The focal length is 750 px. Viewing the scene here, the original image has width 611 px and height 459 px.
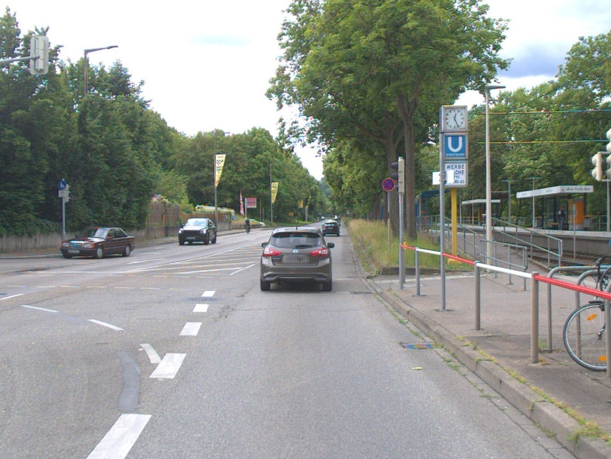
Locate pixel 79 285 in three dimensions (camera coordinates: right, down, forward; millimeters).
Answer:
(-5891, 1380, 19597)

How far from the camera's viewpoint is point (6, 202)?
3424cm

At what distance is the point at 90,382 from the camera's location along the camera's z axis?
24.9 ft

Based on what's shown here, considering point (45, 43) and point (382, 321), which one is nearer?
point (382, 321)

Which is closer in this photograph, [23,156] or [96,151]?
[23,156]

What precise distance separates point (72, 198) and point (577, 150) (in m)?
32.6

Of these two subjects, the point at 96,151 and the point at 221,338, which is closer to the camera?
the point at 221,338

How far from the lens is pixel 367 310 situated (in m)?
14.4

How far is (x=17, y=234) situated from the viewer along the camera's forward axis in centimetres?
3502

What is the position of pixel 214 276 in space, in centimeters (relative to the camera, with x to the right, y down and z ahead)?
(-283, 139, 2341)

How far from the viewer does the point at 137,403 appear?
667 centimetres

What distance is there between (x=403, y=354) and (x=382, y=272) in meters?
13.0

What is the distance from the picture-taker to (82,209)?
4220 centimetres

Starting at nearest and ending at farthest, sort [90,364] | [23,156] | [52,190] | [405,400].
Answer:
1. [405,400]
2. [90,364]
3. [23,156]
4. [52,190]

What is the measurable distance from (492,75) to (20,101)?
23443mm

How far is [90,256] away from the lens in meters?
32.9

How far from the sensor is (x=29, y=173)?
3526cm

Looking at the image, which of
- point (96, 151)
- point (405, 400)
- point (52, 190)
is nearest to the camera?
point (405, 400)

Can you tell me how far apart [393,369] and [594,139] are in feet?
150

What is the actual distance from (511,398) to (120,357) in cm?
462

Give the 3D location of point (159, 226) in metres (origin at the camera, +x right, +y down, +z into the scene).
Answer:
(-12.11, -0.27, 62.18)

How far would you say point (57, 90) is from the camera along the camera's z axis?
35.3 m

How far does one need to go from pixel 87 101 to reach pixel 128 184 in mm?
8844
